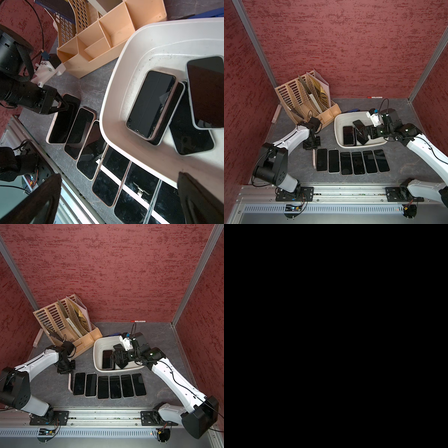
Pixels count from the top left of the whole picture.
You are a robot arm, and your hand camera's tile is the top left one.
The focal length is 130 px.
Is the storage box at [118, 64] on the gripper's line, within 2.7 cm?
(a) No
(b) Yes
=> a
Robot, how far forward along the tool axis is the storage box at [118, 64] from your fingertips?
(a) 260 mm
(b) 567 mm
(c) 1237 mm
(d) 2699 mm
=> a
